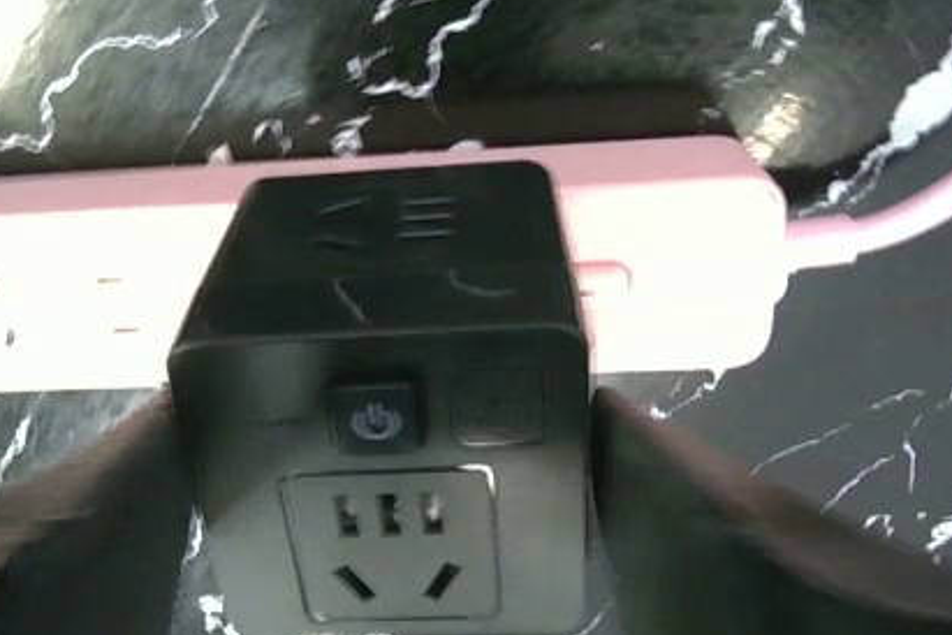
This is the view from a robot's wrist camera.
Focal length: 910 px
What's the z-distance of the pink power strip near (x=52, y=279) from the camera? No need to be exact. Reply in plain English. Maybe 20 cm.
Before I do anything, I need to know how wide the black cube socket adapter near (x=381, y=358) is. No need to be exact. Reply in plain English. Around 6 cm, I'd say.
